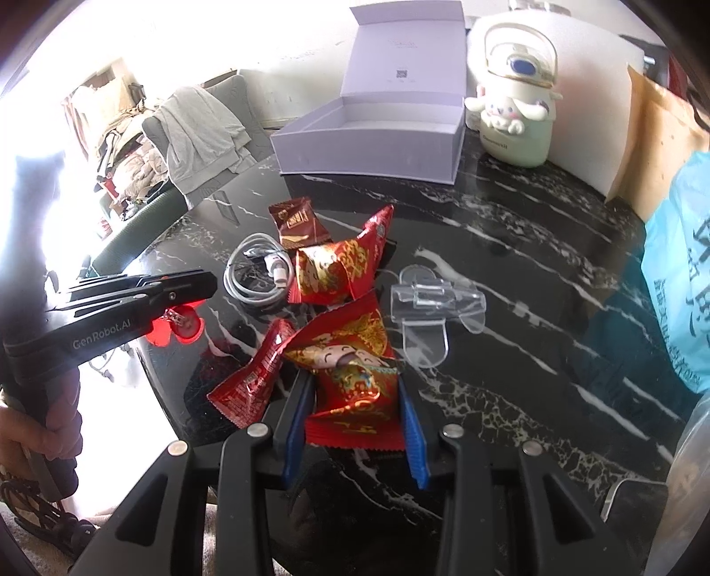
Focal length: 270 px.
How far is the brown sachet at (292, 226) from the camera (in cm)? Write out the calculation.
Actual size ≈ 3.7 cm
Edge pixels: (278, 231), (317, 218)
Size in pixels = √((317 − 278)² + (231 − 218)²) = 41 px
Depth = focal length × actual size / size in pixels = 270 × 3.7 / 41 = 24.4 cm
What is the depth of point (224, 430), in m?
0.144
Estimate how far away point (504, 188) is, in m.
0.243
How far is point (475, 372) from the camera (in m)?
0.142
